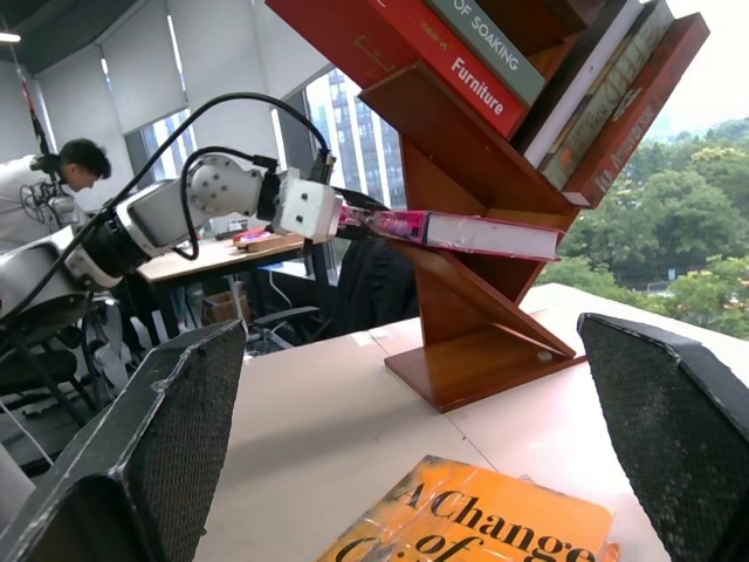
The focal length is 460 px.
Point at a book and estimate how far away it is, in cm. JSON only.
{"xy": [612, 149], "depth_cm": 44.0}
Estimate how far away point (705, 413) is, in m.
0.06
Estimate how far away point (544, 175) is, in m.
0.45
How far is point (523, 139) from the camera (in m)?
0.46
